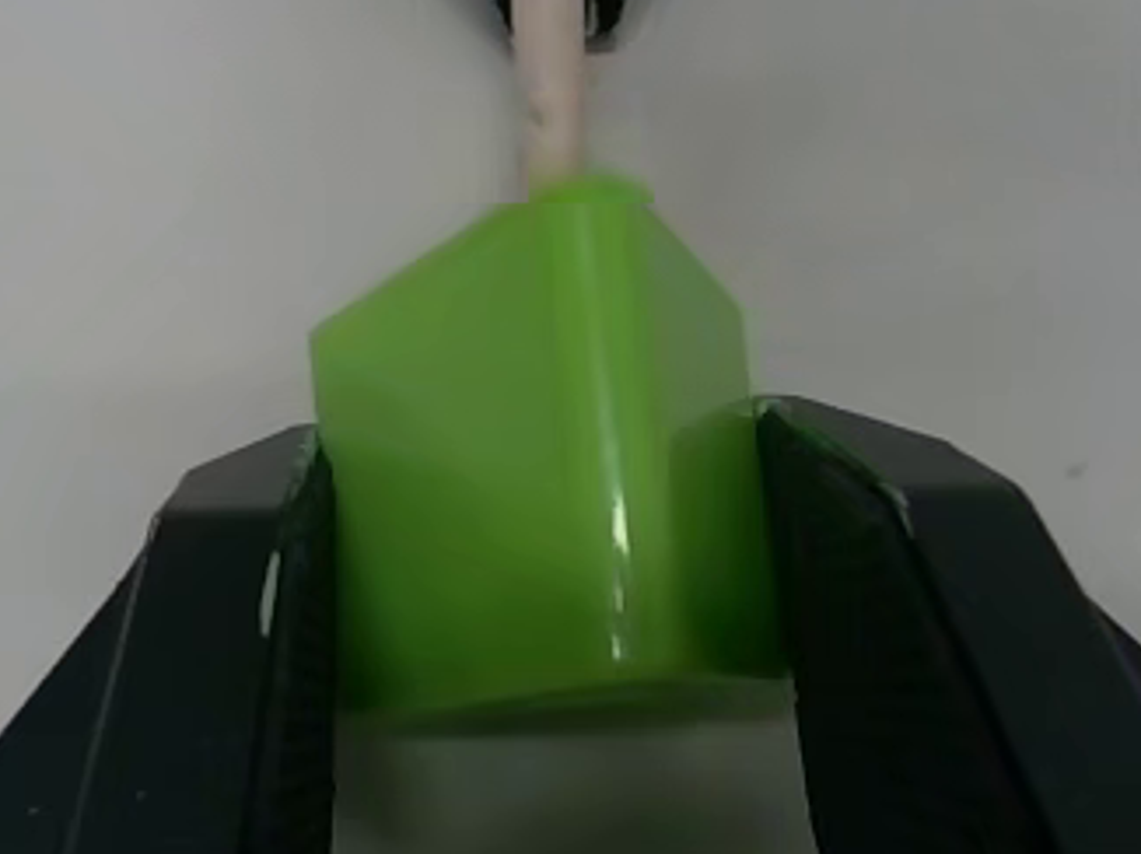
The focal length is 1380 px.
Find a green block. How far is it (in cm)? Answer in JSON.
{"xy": [537, 421], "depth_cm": 8.1}
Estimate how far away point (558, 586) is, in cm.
7.6
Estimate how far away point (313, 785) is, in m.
0.076
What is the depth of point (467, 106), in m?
0.116
